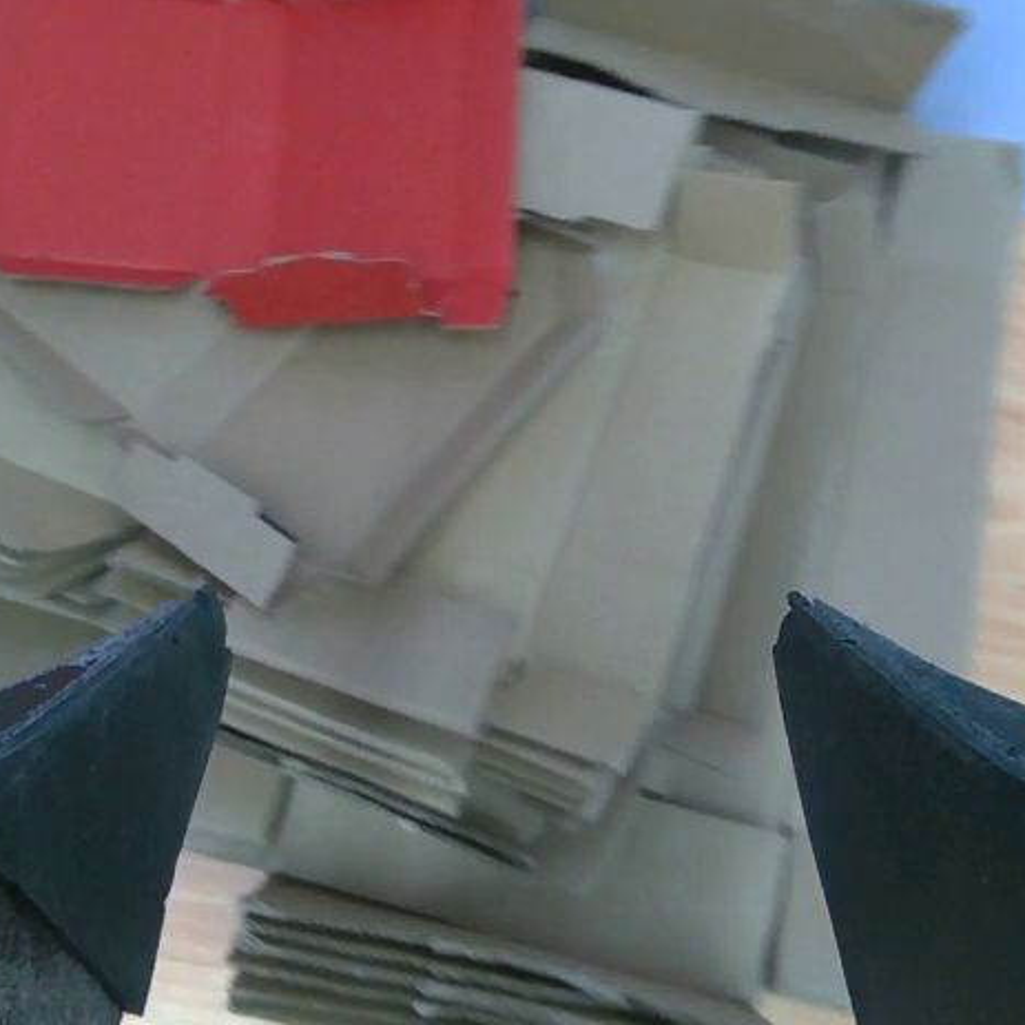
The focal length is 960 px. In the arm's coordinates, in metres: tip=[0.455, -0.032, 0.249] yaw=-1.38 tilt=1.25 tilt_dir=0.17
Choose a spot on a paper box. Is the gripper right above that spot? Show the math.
Paper box: at (222, 129)
Where the gripper would land: (458, 728)
Gap right in the image ≈ -0.100 m
Gap up in the image ≈ 0.233 m
Image right, in the arm's axes = (cos(yaw), sin(yaw)) = (cos(-1.38), sin(-1.38)) = (0.190, -0.982)
Image up, in the arm's axes = (-sin(yaw), cos(yaw)) = (0.982, 0.190)
Move = gap right × image right + gap up × image up = -0.100 × (0.190, -0.982) + 0.233 × (0.982, 0.190) = (0.210, 0.142) m
Goal = tip + move = (0.455, -0.032) + (0.210, 0.142) = (0.665, 0.110) m
Distance to move = √(0.210² + 0.142²) = 0.254 m
Lined up (within 0.02 m)? 0.254 ≥ 0.02, so no
